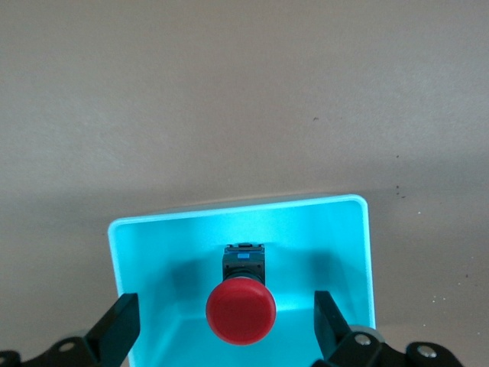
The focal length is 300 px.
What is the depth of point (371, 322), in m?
0.167
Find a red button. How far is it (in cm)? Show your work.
Pixel: (240, 310)
Edges: (206, 311), (275, 311)
Size in pixels = 275 - 206 = 69 px
Real size ≈ 3.7 cm
Distance = focal length * real size / size in pixels = 300 * 3.7 / 69 = 16.1 cm
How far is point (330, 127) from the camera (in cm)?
22.5
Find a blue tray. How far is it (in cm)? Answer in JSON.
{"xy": [166, 255], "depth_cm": 22.7}
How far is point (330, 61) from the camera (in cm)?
22.0
